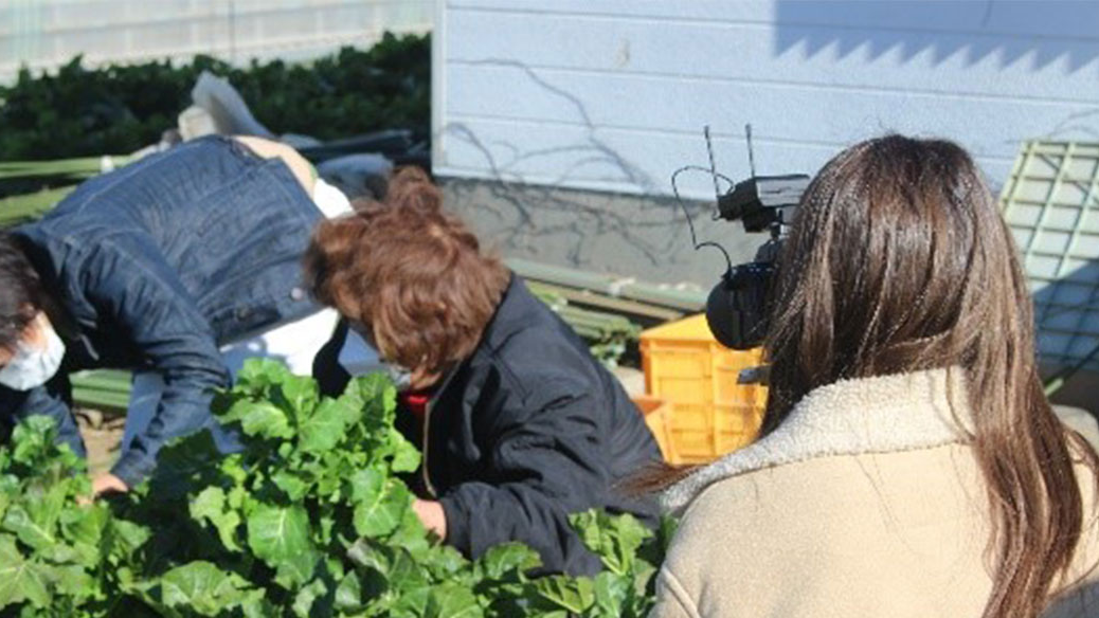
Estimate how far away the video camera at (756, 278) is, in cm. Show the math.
Edge pixels: (771, 175), (723, 346)
Physical size ≈ 21.2 cm
Size in the image = √((771 − 723)² + (346 − 175)²) = 178 px
Focal length ≈ 2230 px
Distance from the camera = focal length × physical size ÷ size in the image = 2230 × 21.2 ÷ 178 = 265.6 cm
